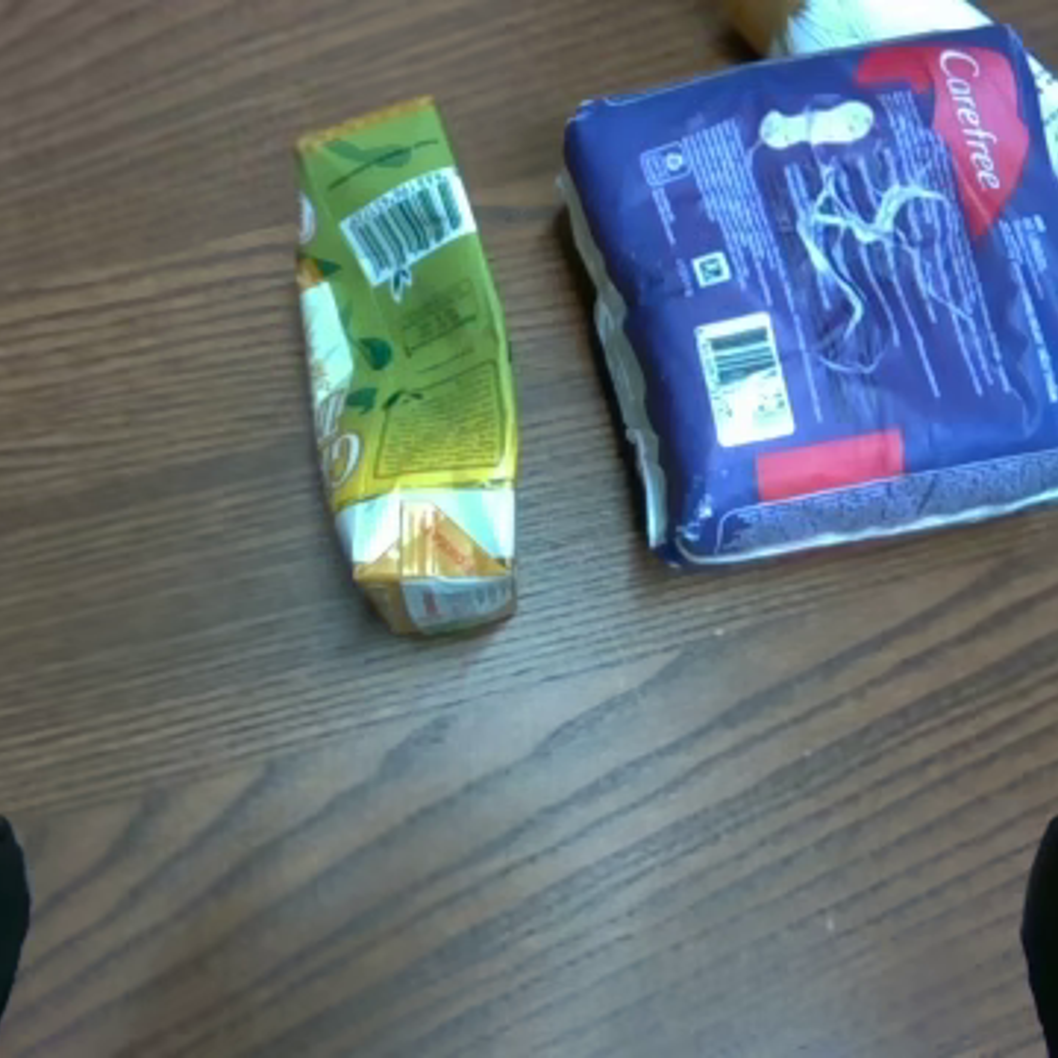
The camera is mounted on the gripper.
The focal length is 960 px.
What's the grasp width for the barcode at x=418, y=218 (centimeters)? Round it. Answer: 2
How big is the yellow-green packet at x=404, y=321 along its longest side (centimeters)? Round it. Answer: 14
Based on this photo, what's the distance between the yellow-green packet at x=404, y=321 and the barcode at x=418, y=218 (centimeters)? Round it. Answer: 3
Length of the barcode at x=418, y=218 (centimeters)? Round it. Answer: 3
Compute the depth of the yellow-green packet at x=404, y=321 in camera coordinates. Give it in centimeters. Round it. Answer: 25
